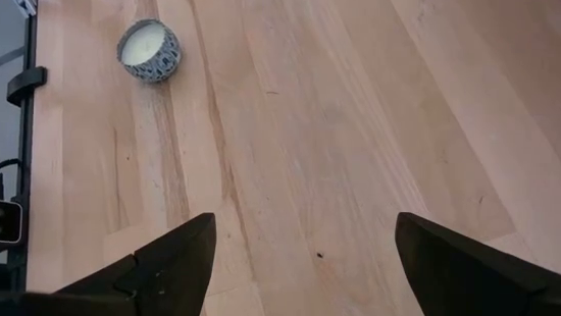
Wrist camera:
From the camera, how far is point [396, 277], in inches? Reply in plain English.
The z-distance from the camera to point [396, 277] is 9.2 inches.
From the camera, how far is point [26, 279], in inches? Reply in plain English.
The z-distance from the camera to point [26, 279] is 12.4 inches.
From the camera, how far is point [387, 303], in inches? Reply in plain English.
The z-distance from the camera to point [387, 303] is 9.0 inches.
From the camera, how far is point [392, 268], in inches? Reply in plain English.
The z-distance from the camera to point [392, 268] is 9.3 inches.
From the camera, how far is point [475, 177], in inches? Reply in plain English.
The z-distance from the camera to point [475, 177] is 9.6 inches.
